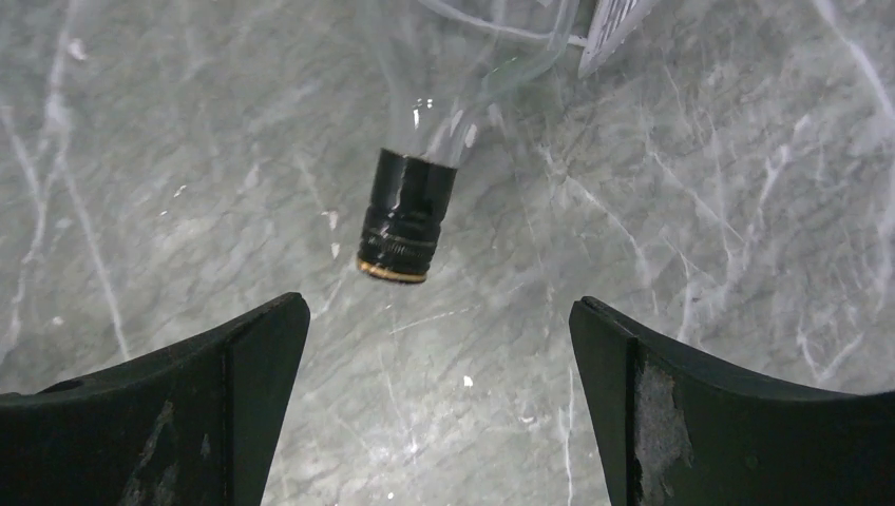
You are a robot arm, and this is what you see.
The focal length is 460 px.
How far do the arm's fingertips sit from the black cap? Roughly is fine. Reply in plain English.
Approximately 5 cm.

